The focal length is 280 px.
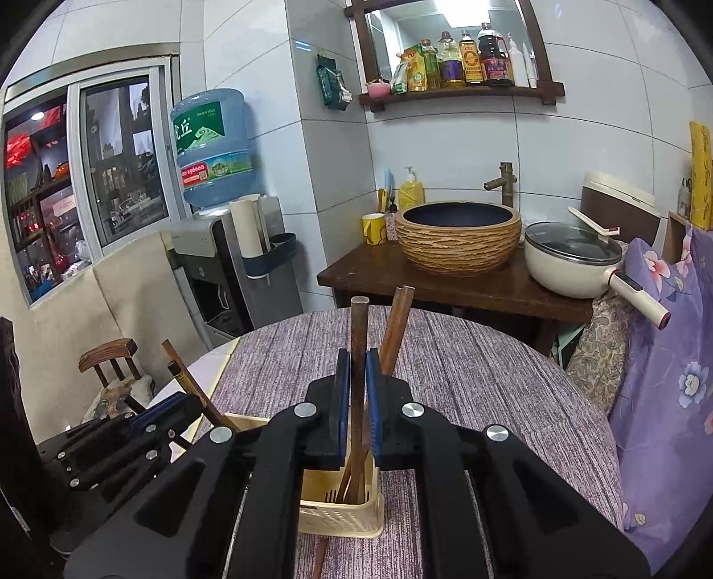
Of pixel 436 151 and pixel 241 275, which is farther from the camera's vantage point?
pixel 436 151

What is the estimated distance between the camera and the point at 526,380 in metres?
0.36

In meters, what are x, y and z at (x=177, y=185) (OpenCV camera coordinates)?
(-0.702, -0.398, 0.849)

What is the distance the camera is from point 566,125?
1.992 ft

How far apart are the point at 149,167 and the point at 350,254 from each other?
877 millimetres

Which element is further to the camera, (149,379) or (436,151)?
(436,151)

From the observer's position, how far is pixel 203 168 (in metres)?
0.67

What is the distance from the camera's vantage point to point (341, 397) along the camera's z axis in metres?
0.08

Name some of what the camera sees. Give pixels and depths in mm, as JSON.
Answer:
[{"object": "wooden handle", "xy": [358, 329], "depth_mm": 127}]

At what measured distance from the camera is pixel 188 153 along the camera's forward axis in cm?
64.2

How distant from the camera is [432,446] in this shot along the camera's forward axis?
0.06 metres

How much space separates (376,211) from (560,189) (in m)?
0.75

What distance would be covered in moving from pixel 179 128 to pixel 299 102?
0.39 metres

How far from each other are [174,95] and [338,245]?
3.040 ft

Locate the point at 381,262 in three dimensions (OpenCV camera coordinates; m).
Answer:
(0.075, -0.077, 0.863)

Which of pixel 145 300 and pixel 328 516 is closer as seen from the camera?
pixel 328 516

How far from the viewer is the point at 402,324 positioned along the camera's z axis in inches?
6.78

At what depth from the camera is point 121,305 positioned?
691 millimetres
